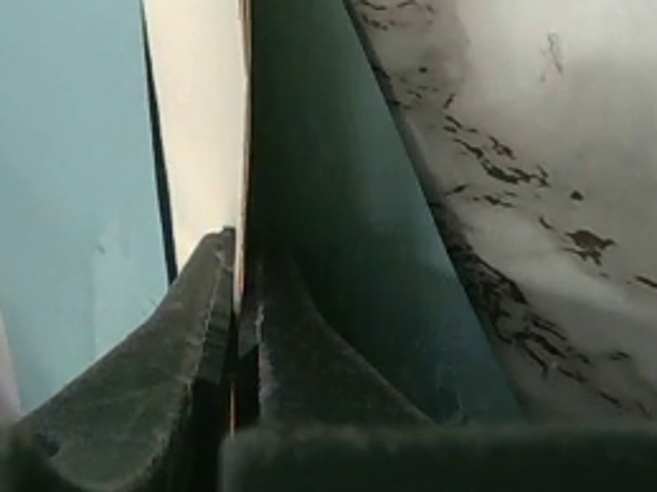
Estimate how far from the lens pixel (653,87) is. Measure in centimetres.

Looks like 9.8 centimetres.

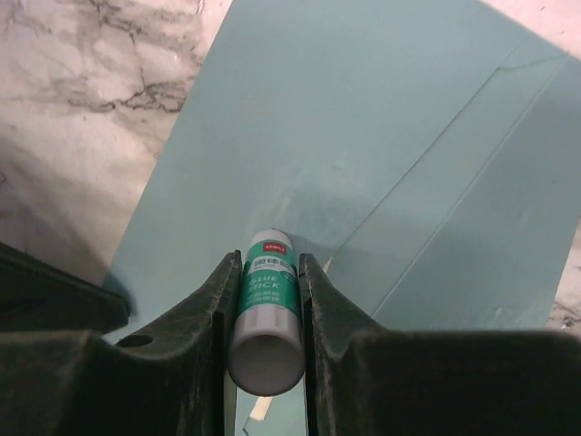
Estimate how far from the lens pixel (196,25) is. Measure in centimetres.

Looks like 15.1 centimetres.

